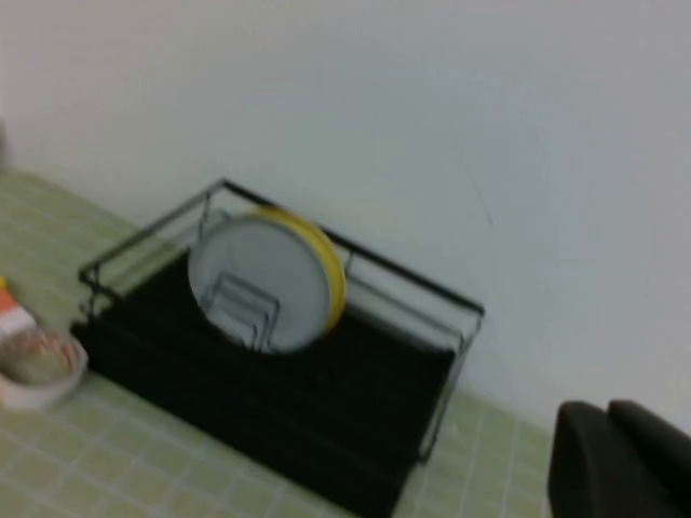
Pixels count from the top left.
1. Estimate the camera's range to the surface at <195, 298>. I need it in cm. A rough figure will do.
Estimated at 82 cm.
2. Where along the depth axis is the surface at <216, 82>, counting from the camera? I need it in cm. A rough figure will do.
Somewhere near 84 cm.
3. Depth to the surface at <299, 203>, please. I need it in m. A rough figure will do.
The camera is 0.89 m from the surface at <299, 203>.
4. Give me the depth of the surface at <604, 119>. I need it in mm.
About 678 mm from the camera.
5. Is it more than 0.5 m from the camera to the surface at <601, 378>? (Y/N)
Y
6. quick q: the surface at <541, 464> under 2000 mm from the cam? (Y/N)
Y
